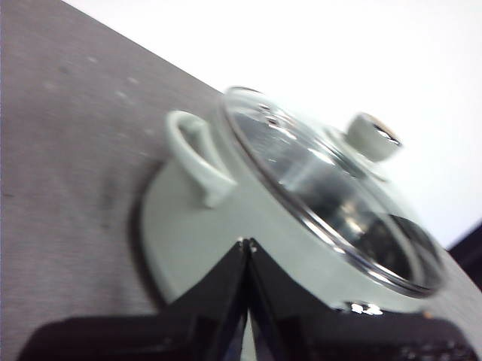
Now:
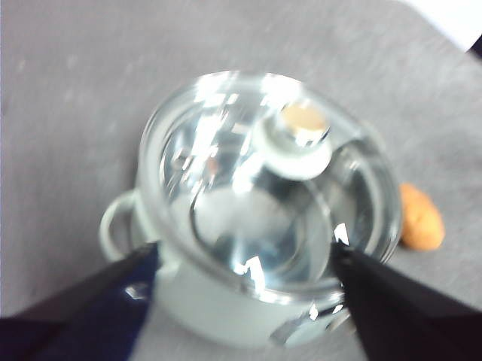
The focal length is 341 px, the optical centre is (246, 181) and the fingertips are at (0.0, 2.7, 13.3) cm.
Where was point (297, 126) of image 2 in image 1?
[381, 125]
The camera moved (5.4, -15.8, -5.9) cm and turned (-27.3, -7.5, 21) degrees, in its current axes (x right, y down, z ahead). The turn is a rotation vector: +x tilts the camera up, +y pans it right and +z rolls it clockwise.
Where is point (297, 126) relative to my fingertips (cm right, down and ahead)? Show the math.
Match in image 1: (381, 125)
Lens distortion: small
Corrected for the turn = (381, 125) rotated by (27.3, 7.5, -21) degrees = (407, -160)
Parallax in y = -160 - 126 = -286 px
Pixels from centre = -160 - 181 = -341 px
Depth = (focal length * move down - pixels from centre * move ahead) / parallax = (341 * (-15.8) - (-341) * (-5.9)) / (-286) = (-5387.8 - 2011.9) / (-286) = -7399.7 / (-286) = 25.9 cm
Right of the camera = (x - centre x) * depth / focal length = (297 - 246) * 25.9 / 341 = 3.9 cm
Down from the camera = (y - centre y) * depth / focal length = (126 - 181) * 25.9 / 341 = -4.2 cm
From the fingertips = (right, down, depth) - fingertips = (3.9, -4.2, 25.9) - (0.0, 2.7, 13.3) = (3.9, -6.9, 12.6) cm
Between the fingers? no
